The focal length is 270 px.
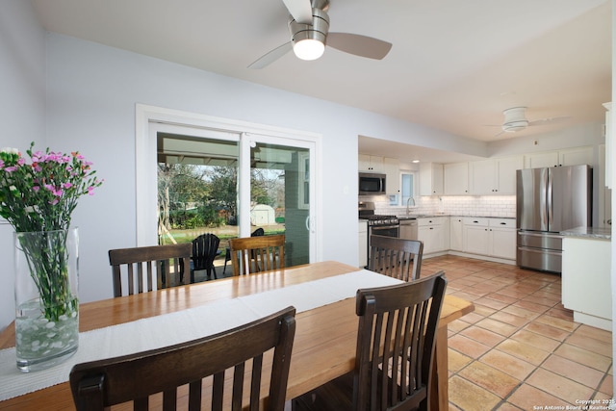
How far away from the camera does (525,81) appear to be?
273cm

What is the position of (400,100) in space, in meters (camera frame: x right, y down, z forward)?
(1.13, -1.27, 3.27)

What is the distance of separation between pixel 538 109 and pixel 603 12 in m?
2.16

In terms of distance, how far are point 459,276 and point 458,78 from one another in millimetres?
3037

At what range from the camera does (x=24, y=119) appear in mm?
1553

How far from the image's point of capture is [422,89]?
295cm

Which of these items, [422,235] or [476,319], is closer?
[476,319]

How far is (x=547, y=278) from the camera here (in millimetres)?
4195

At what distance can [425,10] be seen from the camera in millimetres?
1716

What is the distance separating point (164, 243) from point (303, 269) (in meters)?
1.42

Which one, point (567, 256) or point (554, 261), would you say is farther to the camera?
point (554, 261)

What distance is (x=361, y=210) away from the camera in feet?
17.5

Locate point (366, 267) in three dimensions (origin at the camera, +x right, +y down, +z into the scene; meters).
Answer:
(0.99, 1.04, 4.57)

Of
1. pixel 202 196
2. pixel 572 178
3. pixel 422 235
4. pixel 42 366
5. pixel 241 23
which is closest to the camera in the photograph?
pixel 42 366

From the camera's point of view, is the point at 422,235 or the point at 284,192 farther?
the point at 422,235

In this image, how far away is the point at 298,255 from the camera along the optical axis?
323 centimetres

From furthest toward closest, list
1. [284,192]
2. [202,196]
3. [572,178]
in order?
[572,178] → [284,192] → [202,196]

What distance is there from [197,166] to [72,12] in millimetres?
1318

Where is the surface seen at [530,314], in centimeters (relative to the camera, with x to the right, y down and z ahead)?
(237, 116, 288)

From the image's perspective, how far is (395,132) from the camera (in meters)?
4.00

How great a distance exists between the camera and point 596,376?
1885 mm

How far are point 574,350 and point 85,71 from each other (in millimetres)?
4452

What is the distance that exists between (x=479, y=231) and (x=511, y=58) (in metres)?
4.06
